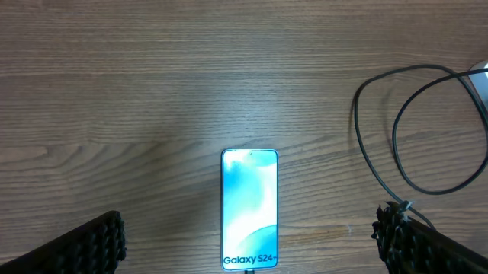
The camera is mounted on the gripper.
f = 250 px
how far ahead along the gripper direction is the phone at (249, 164)
Answer in m. No need to be exact.
Answer: 0.21 m
Gripper aimed at the phone at (249, 164), within 0.05 m?
Answer: no
